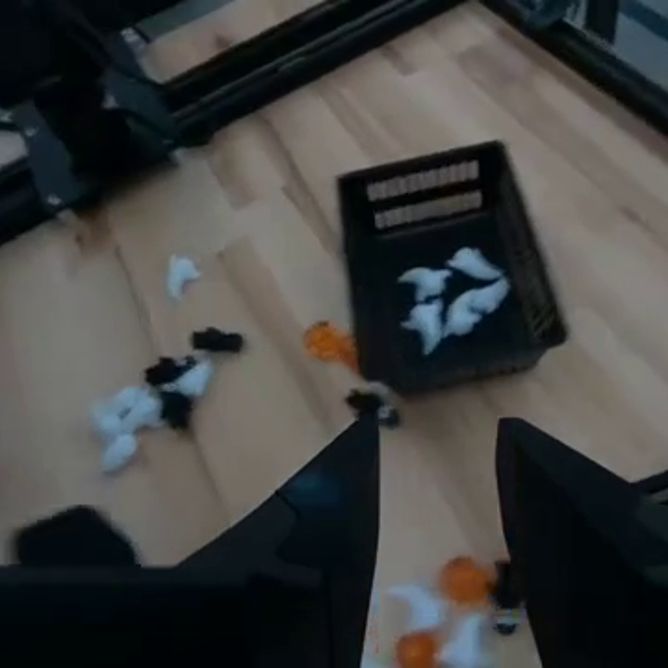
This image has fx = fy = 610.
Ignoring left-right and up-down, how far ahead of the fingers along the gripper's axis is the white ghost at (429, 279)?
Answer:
29.1 centimeters.
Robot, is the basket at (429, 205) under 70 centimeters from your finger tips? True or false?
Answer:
True.
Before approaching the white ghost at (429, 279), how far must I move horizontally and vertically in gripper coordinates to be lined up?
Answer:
2.1 centimeters right, 5.0 centimeters down.
